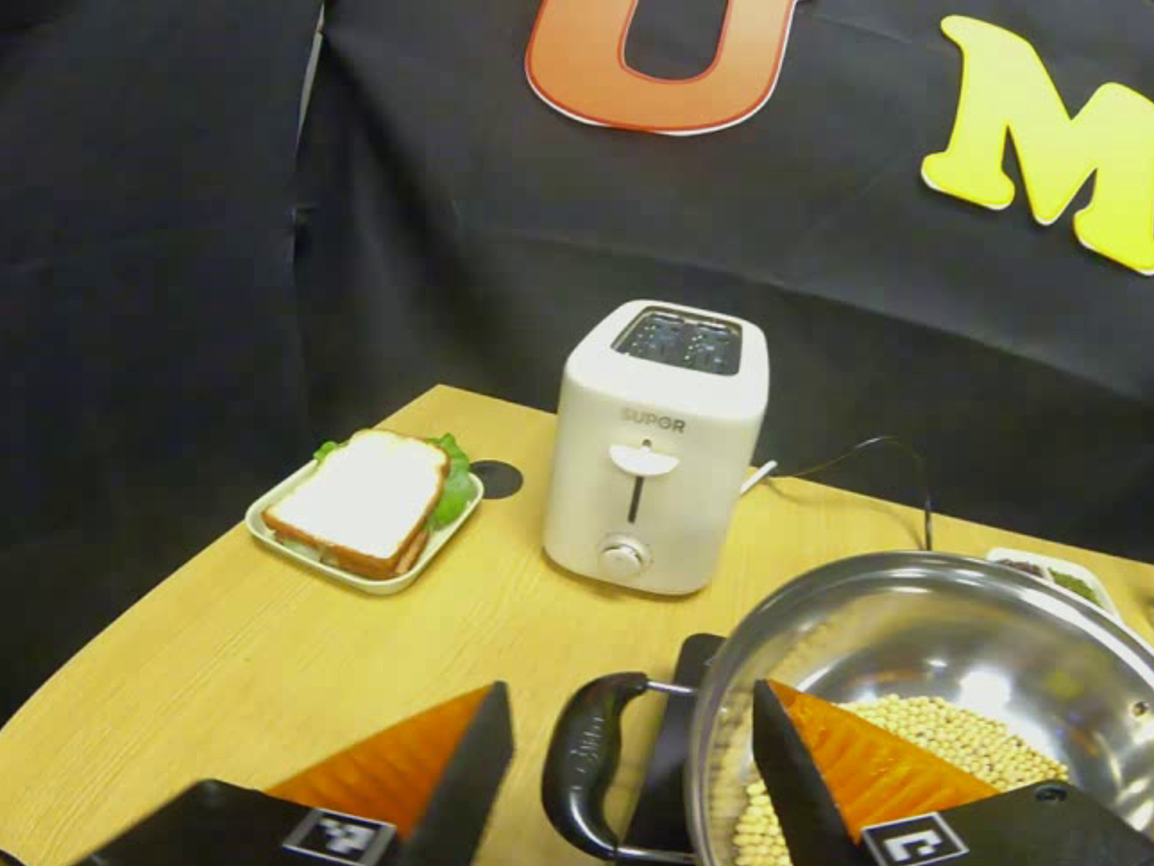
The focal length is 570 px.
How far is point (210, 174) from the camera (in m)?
0.396
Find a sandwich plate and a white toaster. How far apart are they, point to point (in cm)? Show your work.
Sandwich plate: at (253, 521), depth: about 32.5 cm
White toaster: at (666, 369), depth: about 33.4 cm
Gap in the image plane: about 30.5 cm
Depth gap = 33.4 - 32.5 = 0.9 cm
Total distance = sqrt(gap in the image plane^2 + depth gap^2) = sqrt(30.5^2 + 0.9^2) = 30.5 cm
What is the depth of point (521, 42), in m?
0.440
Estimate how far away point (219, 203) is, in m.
0.425
